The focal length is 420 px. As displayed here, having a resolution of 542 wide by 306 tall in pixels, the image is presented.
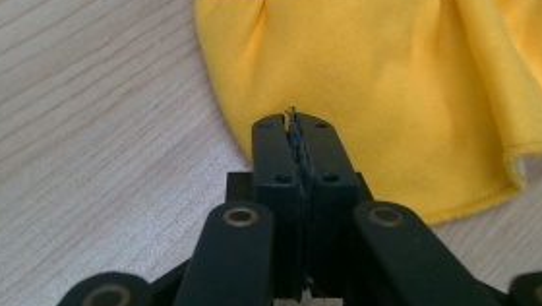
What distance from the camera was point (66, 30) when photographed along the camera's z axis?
128 mm

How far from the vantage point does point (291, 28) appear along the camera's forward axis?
10.3 centimetres

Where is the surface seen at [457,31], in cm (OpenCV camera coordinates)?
(4.9, -3.2, 11.2)

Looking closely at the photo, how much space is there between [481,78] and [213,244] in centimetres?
7.9

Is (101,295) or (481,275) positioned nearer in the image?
(101,295)

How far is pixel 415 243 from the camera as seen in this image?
0.066m

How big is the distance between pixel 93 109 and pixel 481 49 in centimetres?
10.5

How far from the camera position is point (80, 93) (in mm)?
122

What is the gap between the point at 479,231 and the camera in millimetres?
112

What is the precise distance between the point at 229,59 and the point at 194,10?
0.037 meters

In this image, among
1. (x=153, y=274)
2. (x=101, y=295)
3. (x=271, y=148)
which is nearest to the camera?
(x=101, y=295)

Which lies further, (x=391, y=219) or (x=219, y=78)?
(x=219, y=78)

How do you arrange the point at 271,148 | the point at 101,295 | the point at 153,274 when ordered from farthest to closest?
the point at 153,274
the point at 271,148
the point at 101,295

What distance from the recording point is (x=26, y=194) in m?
0.111

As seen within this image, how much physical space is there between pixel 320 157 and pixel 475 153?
0.044 metres

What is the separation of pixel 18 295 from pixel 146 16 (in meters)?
0.088

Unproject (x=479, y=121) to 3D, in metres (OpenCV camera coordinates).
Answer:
(0.050, -0.008, 0.104)

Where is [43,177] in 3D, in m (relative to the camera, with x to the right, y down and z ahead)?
(-0.063, 0.007, 0.113)

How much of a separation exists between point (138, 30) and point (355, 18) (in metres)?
0.067

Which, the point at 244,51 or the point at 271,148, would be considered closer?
the point at 271,148

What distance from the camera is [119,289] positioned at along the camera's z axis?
5.9 cm

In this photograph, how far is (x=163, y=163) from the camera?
11.7 centimetres

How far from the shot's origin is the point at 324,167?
0.264ft
